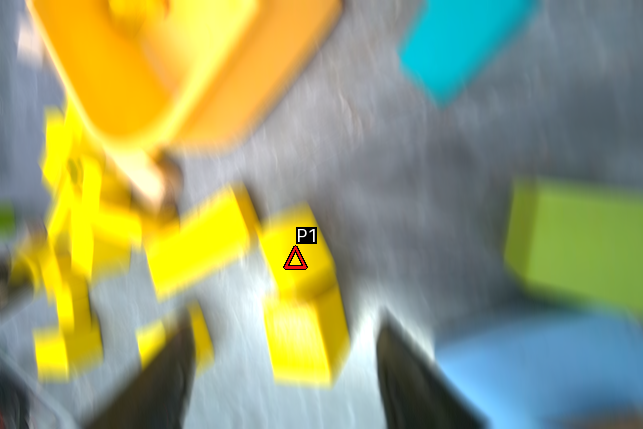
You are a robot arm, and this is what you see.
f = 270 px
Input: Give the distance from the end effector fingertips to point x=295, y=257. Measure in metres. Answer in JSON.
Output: {"answer_m": 0.035}
